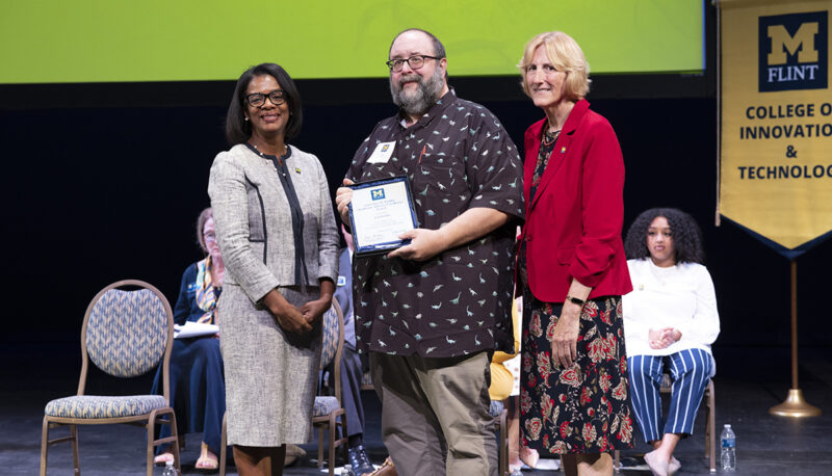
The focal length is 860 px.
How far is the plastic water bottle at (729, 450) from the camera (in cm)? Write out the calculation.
Edge pixels: (728, 423), (728, 472)
Actual size ≈ 24.3 cm
Apparent size = 472 − 423 = 49 px
Distance from the camera = focal length × actual size / apparent size = 860 × 24.3 / 49 = 426.5 cm
